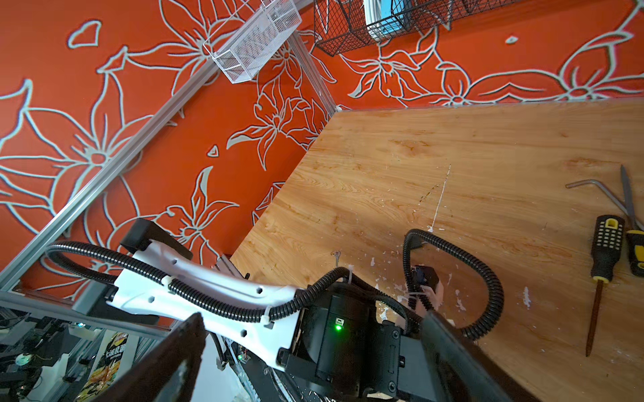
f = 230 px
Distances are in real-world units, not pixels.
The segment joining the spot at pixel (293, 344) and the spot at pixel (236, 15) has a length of 0.858 m.
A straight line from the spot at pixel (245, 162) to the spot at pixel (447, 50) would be 0.689 m long.
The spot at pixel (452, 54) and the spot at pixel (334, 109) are 0.509 m apart.
